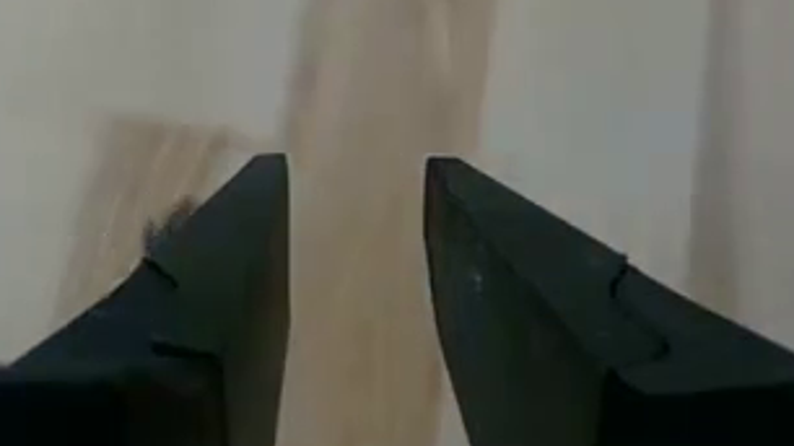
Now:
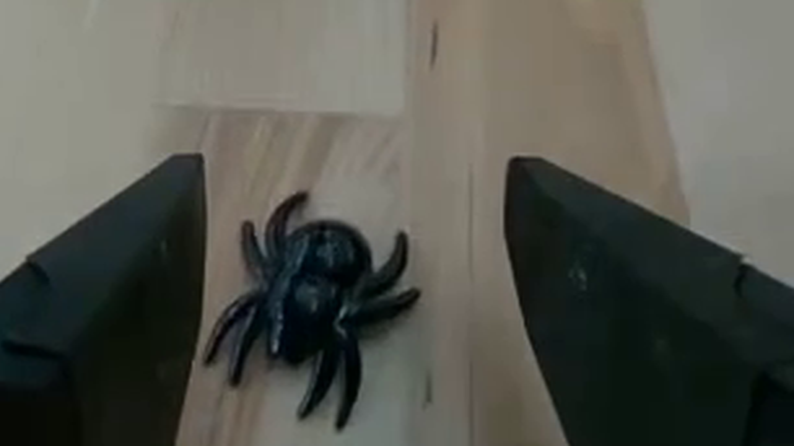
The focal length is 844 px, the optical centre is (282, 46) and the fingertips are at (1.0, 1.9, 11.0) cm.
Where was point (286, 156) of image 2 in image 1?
[185, 164]
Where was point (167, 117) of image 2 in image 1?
[107, 124]
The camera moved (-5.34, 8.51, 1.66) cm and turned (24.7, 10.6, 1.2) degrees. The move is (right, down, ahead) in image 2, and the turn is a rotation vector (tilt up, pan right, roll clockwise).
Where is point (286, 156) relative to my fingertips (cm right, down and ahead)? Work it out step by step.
In image 1: (185, 164)
Lens distortion: small
With the camera's turn undone = (185, 164) rotated by (-24.7, -10.6, -1.2) degrees = (-7, 609)
Disparity in y = 609 - 156 = 453 px
Pixels from centre = 609 - 46 = 563 px
Depth = (focal length · move down - pixels from centre · move ahead) / disparity = (844 · 8.51 - 563 · 1.66) / 453 = (7182.44 - 934.58) / 453 = 6247.86 / 453 = 13.8 cm
Right of the camera = (x - centre x) · depth / focal length = (286 - 282) · 13.8 / 844 = 0.1 cm
Down from the camera = (y - centre y) · depth / focal length = (156 - 46) · 13.8 / 844 = 1.8 cm
Offset = (right, down, depth) - fingertips = (0.1, 1.8, 13.8) - (1.0, 1.9, 11.0) = (-0.9, -0.1, 2.8) cm
Between the fingers? no
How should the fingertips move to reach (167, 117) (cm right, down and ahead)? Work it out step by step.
In image 1: (107, 124)
Lens distortion: small
With the camera's turn undone = (107, 124) rotated by (-24.7, -10.6, -1.2) degrees = (-103, 561)
Disparity in y = 561 - 117 = 444 px
Pixels from centre = 561 - 46 = 515 px
Depth = (focal length · move down - pixels from centre · move ahead) / disparity = (844 · 8.51 - 515 · 1.66) / 444 = (7182.44 - 854.9) / 444 = 6327.54 / 444 = 14.3 cm
Right of the camera = (x - centre x) · depth / focal length = (167 - 282) · 14.3 / 844 = -1.9 cm
Down from the camera = (y - centre y) · depth / focal length = (117 - 46) · 14.3 / 844 = 1.2 cm
Offset = (right, down, depth) - fingertips = (-1.9, 1.2, 14.3) - (1.0, 1.9, 11.0) = (-2.9, -0.7, 3.3) cm
Between the fingers? no
